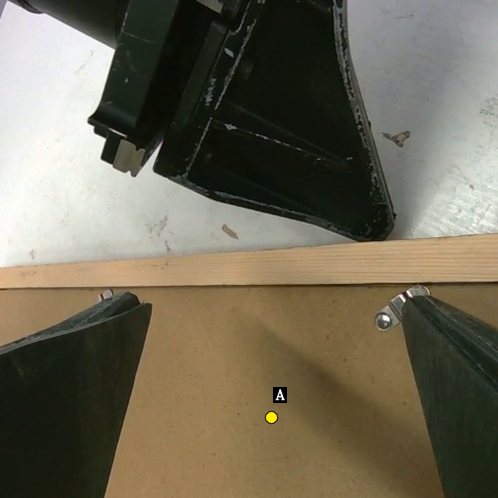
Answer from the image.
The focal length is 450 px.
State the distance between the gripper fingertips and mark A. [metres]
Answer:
0.060 m.
